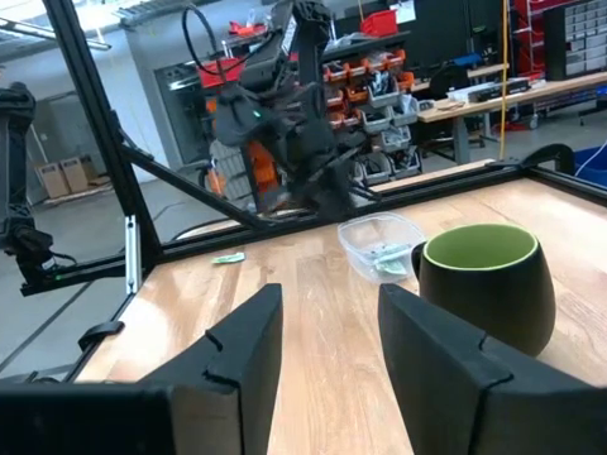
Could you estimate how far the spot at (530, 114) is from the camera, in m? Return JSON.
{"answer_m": 4.400}
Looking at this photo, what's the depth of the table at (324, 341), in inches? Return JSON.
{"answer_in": 16.8}
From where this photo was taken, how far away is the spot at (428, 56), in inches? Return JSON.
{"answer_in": 149.9}
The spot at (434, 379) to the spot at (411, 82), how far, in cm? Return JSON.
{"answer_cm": 259.7}
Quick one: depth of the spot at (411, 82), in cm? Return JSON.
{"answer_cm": 243.5}
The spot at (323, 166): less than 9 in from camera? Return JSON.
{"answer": false}
